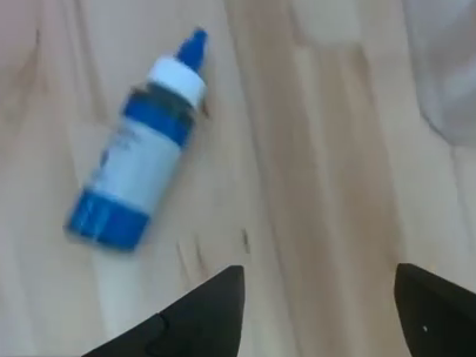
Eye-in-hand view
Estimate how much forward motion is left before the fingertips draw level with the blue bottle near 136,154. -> 7.6 centimetres
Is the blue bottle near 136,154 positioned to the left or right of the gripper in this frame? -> left
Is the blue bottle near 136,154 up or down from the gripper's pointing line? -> up
